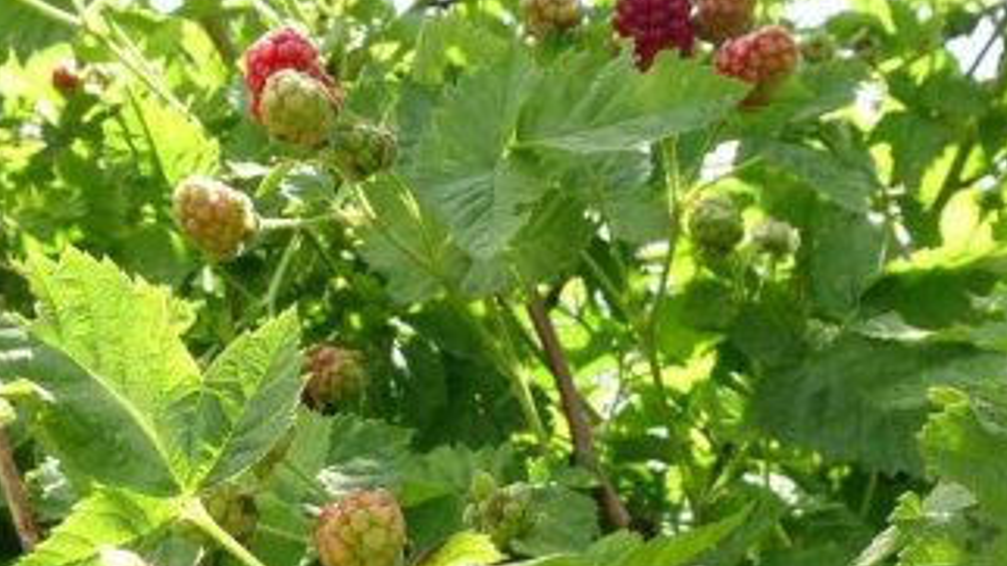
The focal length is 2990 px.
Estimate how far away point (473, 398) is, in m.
0.615
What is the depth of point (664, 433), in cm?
62.1
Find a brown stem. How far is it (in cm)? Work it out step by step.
Position in the image: (573, 408)
Opposite edges: (533, 295), (617, 526)
Apparent span = sqrt((617 - 533)^2 + (526 - 295)^2) = 246 px
Physical span ≈ 4.6 cm
Depth = focal length * physical span / apparent span = 2990 * 4.6 / 246 = 55.9 cm
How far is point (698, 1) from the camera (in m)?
0.593
